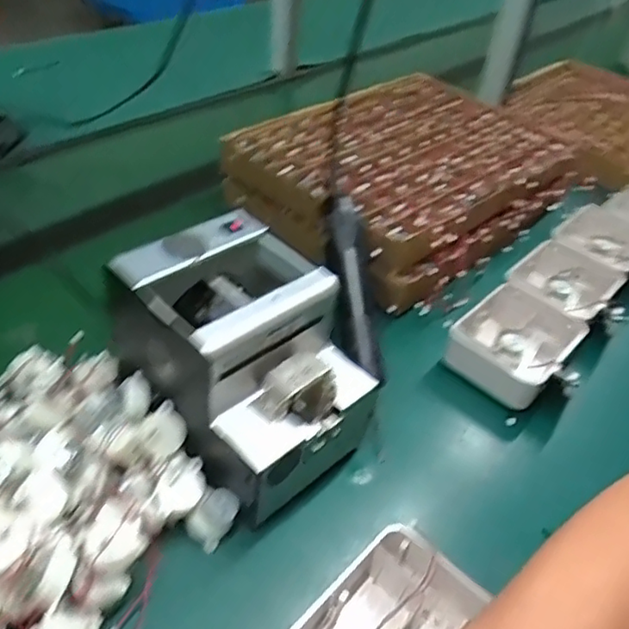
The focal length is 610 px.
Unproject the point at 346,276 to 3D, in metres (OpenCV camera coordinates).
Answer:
(0.030, -0.036, 0.567)

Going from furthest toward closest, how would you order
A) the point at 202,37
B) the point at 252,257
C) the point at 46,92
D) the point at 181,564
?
the point at 46,92, the point at 202,37, the point at 252,257, the point at 181,564

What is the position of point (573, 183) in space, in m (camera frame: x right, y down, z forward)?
(0.356, -0.181, 0.840)

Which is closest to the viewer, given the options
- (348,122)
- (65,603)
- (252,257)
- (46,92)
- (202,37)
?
(65,603)

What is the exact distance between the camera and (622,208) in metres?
0.822

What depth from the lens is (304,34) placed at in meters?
1.765

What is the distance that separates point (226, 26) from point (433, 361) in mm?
788

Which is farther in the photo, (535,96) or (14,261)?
(535,96)

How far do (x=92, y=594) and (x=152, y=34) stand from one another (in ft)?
4.015

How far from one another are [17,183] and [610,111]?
101.2 centimetres

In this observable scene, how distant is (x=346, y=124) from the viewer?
0.833 meters

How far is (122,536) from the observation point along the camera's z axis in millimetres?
385

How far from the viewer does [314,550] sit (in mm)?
452

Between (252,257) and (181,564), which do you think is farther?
(252,257)

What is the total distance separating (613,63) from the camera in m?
1.465

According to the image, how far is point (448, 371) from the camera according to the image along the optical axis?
60.2 centimetres

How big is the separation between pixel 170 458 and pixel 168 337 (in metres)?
0.100

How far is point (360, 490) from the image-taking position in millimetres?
495

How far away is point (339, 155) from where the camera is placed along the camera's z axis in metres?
0.770

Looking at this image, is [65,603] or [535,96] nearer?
[65,603]

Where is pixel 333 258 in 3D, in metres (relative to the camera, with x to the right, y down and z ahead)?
(0.019, -0.055, 0.592)

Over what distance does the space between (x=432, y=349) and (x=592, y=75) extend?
855mm

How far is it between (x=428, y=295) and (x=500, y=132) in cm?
33.4
